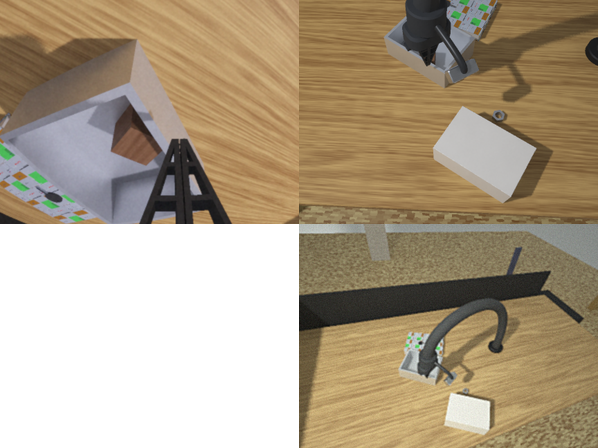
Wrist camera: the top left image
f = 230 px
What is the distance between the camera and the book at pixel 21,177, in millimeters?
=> about 288 millimeters
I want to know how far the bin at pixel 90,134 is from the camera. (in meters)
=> about 0.254 meters
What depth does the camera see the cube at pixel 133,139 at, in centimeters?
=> about 20.0 centimeters
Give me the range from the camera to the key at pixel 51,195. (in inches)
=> about 12.1 inches
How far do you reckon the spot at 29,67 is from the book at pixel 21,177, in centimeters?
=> about 17.4 centimeters
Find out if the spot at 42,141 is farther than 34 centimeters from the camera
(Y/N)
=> N
